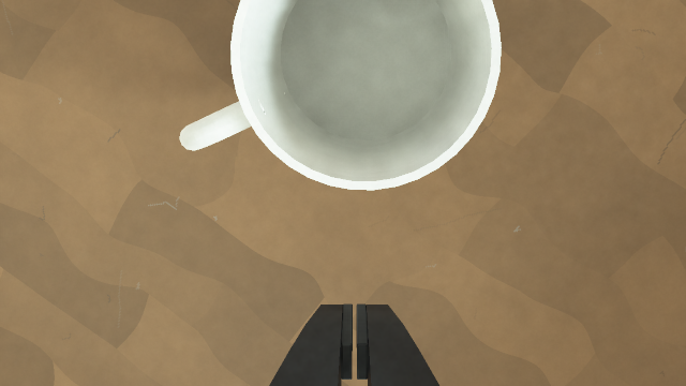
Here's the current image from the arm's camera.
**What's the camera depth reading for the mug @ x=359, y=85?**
0.287 m

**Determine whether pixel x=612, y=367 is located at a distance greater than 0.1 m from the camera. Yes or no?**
yes

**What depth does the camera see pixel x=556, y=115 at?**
0.291 m

